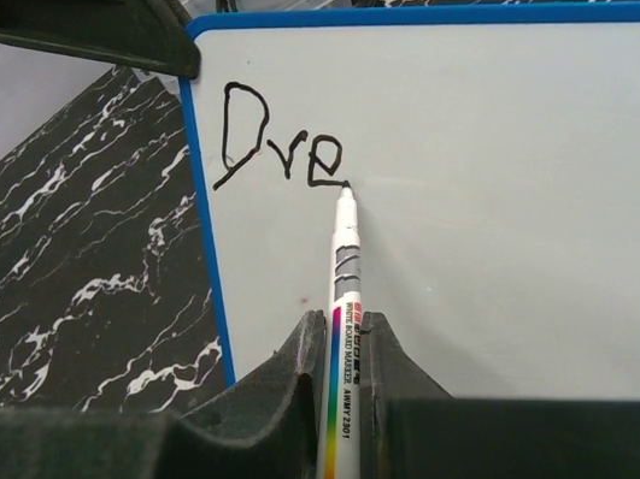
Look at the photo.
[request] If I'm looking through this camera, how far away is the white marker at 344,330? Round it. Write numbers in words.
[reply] Thirteen centimetres.
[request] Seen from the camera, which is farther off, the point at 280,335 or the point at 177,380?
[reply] The point at 177,380.
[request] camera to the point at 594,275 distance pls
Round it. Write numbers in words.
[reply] Seventeen centimetres.
